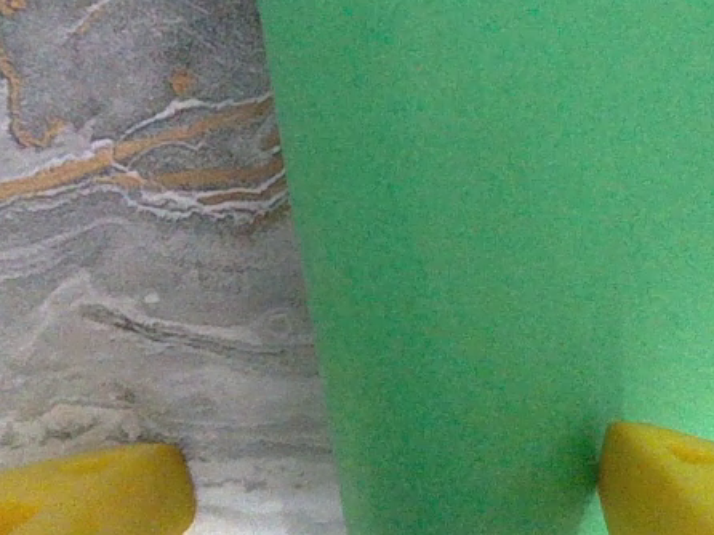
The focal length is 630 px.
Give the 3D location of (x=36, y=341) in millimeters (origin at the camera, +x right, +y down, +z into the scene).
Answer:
(-43, 10, 85)

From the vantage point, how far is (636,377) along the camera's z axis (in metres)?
0.093

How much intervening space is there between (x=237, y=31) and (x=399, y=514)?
0.231ft

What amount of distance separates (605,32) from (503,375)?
4.8cm

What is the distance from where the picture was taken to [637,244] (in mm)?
87

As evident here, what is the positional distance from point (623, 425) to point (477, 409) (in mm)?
20

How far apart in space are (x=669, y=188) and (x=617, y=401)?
0.106ft

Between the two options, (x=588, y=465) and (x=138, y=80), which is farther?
(x=588, y=465)

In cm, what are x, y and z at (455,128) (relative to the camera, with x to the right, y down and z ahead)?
(1.2, -1.7, 7.7)

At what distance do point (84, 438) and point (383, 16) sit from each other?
7.0 centimetres

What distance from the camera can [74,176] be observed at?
0.078 m

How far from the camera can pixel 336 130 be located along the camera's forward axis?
3.01 inches

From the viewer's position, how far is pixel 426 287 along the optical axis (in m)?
0.082

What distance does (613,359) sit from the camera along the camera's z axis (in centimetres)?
9.1

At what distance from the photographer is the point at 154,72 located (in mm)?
75

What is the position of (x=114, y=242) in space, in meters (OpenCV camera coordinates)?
(-0.031, -0.003, 0.082)

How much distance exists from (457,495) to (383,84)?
59 millimetres

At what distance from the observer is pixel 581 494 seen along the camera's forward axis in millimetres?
98

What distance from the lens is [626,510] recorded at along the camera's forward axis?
3.40 inches
